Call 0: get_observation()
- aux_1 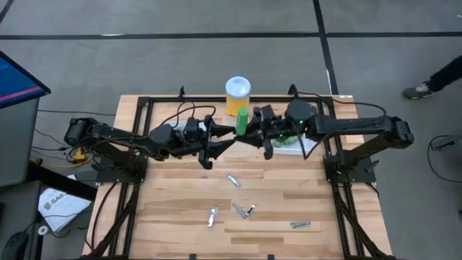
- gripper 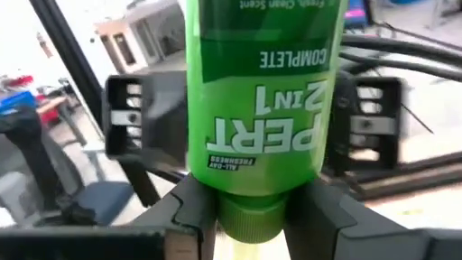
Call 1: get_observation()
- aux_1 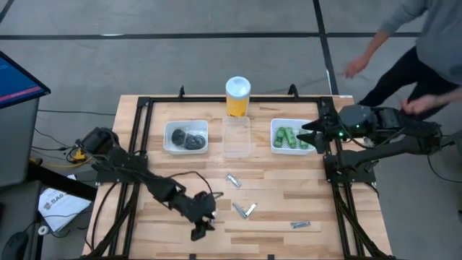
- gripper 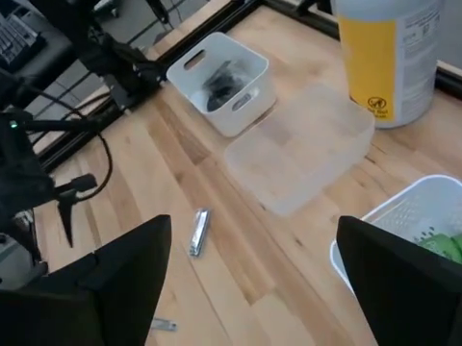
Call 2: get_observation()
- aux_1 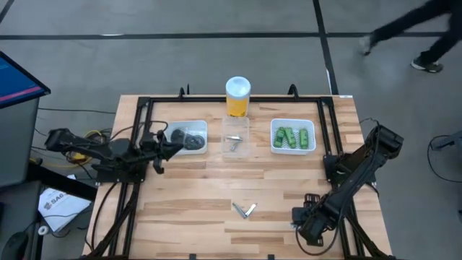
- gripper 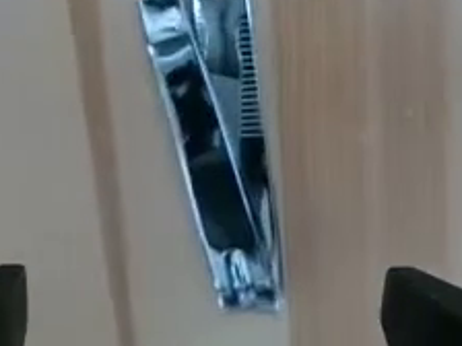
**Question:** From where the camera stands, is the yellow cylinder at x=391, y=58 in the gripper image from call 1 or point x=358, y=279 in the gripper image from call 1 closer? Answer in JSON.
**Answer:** {"value": "point x=358, y=279 in the gripper image from call 1"}

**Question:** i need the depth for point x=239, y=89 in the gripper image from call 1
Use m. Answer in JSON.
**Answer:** {"value_m": 0.599}

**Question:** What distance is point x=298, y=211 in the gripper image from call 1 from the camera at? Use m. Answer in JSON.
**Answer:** {"value_m": 0.448}

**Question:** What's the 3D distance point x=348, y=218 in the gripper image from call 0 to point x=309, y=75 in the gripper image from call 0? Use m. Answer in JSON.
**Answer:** {"value_m": 0.033}

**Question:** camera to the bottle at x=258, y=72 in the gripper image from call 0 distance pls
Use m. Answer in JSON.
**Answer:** {"value_m": 0.067}

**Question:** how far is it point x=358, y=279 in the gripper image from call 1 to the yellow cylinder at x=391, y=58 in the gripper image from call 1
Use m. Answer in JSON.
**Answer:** {"value_m": 0.341}

